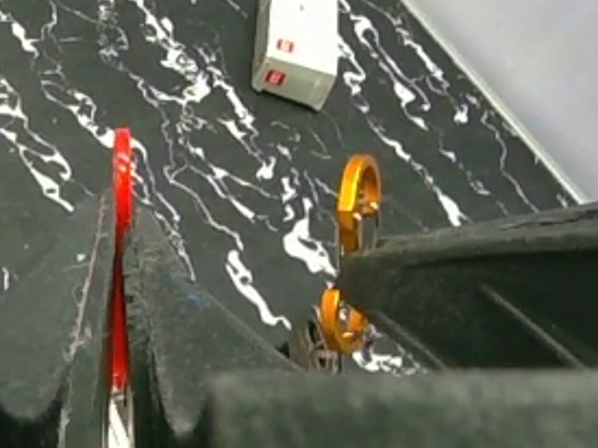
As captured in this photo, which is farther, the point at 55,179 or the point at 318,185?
the point at 318,185

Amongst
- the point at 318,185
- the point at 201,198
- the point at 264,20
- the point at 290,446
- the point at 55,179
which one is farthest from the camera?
the point at 264,20

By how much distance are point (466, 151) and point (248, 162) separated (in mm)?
182

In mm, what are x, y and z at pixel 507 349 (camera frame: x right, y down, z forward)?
(44, 27, 203)

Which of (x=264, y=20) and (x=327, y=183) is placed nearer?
(x=327, y=183)

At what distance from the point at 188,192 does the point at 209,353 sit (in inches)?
18.46

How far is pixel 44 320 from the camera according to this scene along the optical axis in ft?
0.300

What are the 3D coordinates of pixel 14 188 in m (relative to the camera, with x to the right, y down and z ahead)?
(-0.172, -0.020, 0.498)

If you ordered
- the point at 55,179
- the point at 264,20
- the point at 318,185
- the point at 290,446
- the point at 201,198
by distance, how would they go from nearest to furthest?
the point at 290,446, the point at 55,179, the point at 201,198, the point at 318,185, the point at 264,20

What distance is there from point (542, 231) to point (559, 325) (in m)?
0.020

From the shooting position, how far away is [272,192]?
577 millimetres

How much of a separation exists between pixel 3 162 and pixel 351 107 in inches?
10.62

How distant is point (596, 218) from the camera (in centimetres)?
19.6

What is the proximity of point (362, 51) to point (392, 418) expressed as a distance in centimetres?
68.1

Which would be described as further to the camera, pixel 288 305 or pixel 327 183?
pixel 327 183

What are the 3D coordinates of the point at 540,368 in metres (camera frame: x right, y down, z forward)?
(0.050, 0.030, 0.200)

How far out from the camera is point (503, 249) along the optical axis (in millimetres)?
198

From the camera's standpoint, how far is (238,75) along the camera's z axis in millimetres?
627

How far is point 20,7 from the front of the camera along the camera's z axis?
58.2cm

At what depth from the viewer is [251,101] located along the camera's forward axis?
0.617 meters

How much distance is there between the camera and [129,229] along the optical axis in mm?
132

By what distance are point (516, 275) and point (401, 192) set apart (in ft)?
1.398

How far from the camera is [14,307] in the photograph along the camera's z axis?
0.095 metres
